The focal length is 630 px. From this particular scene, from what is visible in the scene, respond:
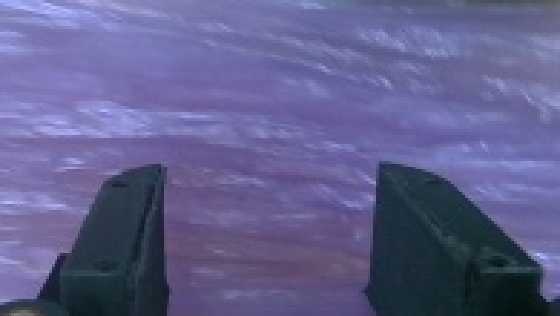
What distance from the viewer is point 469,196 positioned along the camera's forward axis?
0.474ft

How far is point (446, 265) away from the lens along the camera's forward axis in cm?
7.9

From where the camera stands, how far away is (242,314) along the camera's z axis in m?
0.13

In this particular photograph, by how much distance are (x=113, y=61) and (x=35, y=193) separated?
0.04 metres

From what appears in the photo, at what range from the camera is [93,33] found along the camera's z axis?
0.527ft

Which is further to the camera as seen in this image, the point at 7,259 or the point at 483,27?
the point at 483,27

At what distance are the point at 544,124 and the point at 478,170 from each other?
0.082 feet

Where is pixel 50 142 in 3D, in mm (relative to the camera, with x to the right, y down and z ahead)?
(-53, -4, 138)

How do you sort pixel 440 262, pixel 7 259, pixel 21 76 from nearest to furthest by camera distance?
pixel 440 262 < pixel 7 259 < pixel 21 76

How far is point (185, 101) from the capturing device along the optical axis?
0.490 ft

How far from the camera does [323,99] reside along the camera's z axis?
15.7 centimetres

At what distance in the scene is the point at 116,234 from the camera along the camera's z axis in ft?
0.26

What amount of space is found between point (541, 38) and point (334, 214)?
9.0 cm

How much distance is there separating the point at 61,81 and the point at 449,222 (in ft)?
0.34

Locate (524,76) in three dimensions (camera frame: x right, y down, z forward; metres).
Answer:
(0.064, -0.022, 0.173)

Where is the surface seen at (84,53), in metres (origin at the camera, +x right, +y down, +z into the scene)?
(-0.051, -0.027, 0.157)

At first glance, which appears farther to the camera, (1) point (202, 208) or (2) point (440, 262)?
(1) point (202, 208)

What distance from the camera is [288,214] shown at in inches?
5.38

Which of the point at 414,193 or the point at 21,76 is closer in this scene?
the point at 414,193

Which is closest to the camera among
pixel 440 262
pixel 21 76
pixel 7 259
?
pixel 440 262

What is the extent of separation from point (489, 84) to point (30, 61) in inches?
4.70

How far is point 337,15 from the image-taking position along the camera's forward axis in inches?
6.90

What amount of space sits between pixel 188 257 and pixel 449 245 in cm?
5.5
